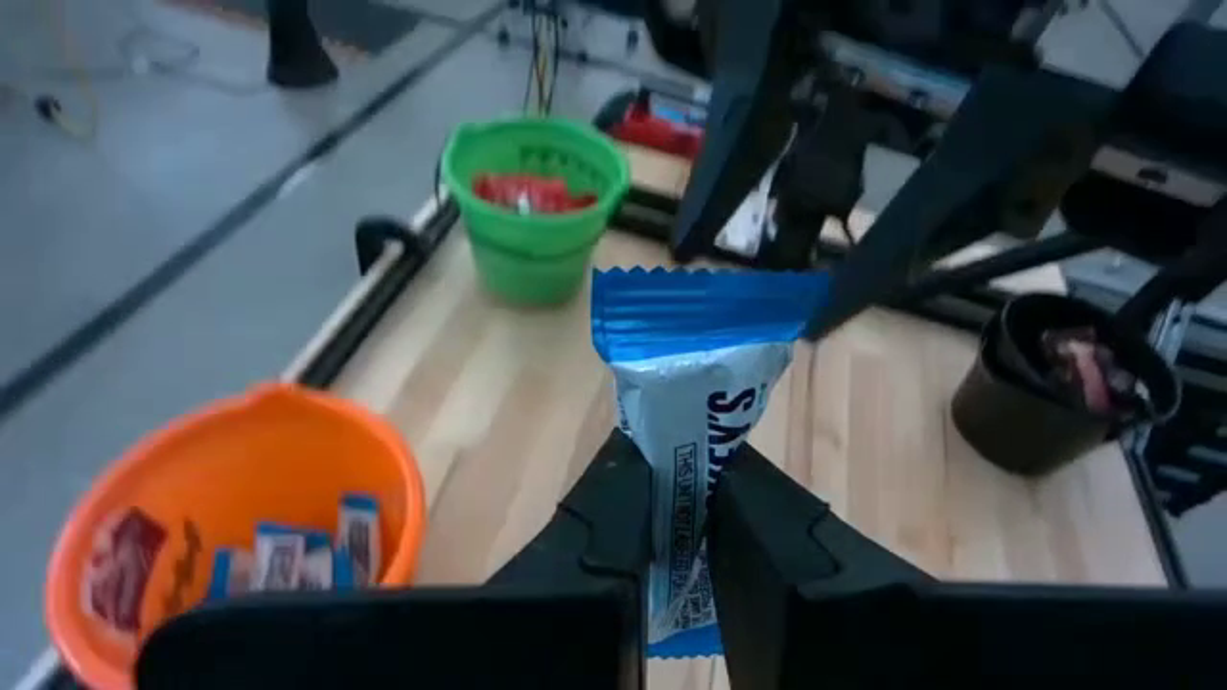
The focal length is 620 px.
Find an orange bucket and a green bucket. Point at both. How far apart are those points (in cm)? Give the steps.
Orange bucket: at (261, 459), depth ≈ 38.4 cm
Green bucket: at (530, 248), depth ≈ 53.5 cm
Offset in the image plane ≈ 21.3 cm
Depth offset = 53.5 − 38.4 = 15.1 cm
Total distance = √(offset in the image plane² + depth offset²) = √(21.3² + 15.1²) = 26.1 cm
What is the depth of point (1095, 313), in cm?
56.5
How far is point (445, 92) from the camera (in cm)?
252.3
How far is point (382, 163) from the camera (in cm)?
216.0
